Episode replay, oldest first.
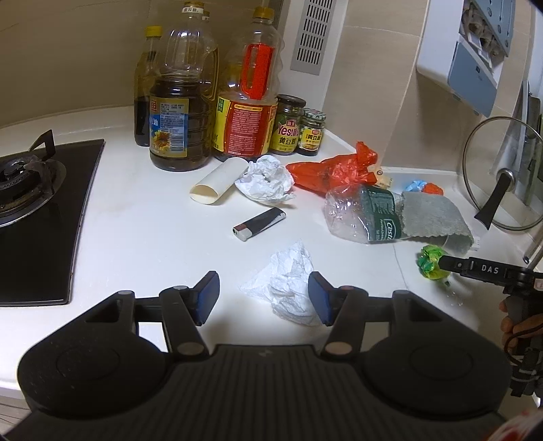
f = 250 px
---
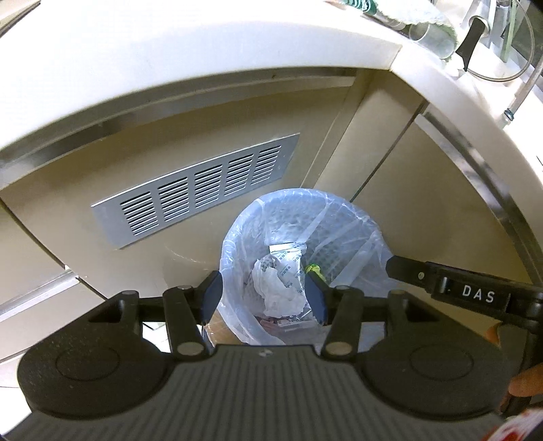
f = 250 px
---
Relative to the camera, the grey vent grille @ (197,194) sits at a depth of 10 in.
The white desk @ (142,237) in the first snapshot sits 11 in from the camera.
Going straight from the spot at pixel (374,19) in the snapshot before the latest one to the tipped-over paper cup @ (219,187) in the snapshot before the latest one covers 18 in.
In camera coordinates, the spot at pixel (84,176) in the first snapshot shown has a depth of 14 in.
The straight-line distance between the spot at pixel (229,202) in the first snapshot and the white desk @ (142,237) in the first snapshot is 5 in.
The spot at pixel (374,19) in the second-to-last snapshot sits 15 in from the camera.
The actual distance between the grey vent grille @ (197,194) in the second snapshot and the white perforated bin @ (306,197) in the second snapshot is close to 7 in.
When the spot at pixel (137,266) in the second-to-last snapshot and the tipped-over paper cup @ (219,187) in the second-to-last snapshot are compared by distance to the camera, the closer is the spot at pixel (137,266) in the second-to-last snapshot.
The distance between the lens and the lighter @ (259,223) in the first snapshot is 13 in.
